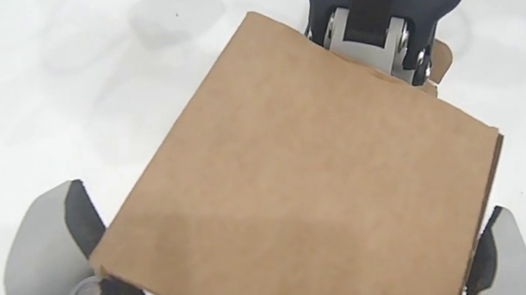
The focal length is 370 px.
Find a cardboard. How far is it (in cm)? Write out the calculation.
Position in the image: (310, 203)
Opposite edges: (166, 137), (466, 272)
Size in pixels = √((466 − 166)² + (272 − 137)²) = 329 px
Physical size ≈ 8.6 cm
Distance = focal length × physical size / size in pixels = 370 × 8.6 / 329 = 9.7 cm
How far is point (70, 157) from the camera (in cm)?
16.3
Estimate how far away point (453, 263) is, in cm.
9.5
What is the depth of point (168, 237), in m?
0.09
